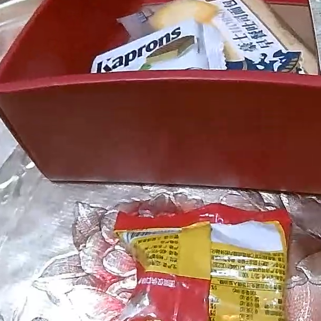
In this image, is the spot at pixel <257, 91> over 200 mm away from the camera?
Nope.
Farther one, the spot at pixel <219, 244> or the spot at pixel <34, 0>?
the spot at pixel <34, 0>
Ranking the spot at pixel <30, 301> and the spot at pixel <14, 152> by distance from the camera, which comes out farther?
Looks like the spot at pixel <14, 152>.
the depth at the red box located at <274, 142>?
I'd say 149 mm.
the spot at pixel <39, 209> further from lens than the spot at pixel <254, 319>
Yep.
